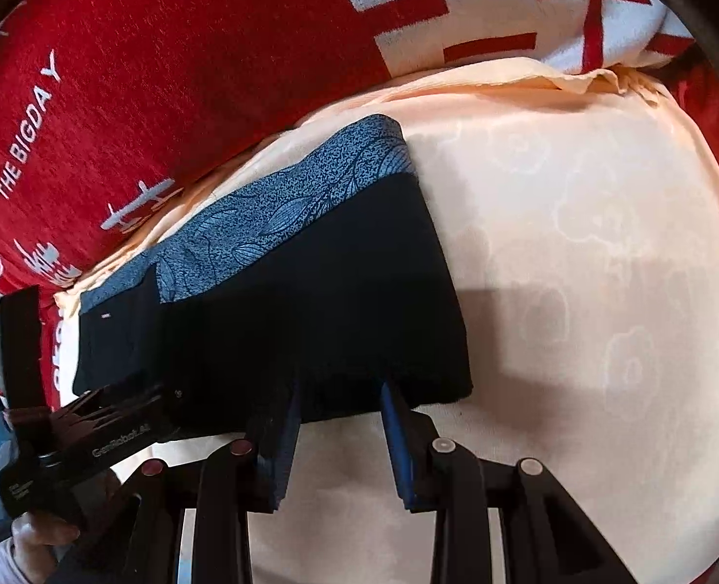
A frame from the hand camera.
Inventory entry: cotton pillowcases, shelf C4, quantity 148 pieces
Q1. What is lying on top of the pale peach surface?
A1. A folded black garment with a blue patterned band is lying on the pale peach surface.

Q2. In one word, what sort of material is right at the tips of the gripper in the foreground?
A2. Fabric

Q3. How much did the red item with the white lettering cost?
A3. The photo can't tell me what it cost, since no price is visible.

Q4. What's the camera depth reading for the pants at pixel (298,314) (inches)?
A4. Around 6.7 inches.

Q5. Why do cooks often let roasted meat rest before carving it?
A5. Resting helps the meat hold on to more of its juices when it is cut.

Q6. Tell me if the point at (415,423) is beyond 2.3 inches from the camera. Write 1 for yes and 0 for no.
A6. 1

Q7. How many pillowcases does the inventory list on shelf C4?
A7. The inventory lists 148 pieces on shelf C4.

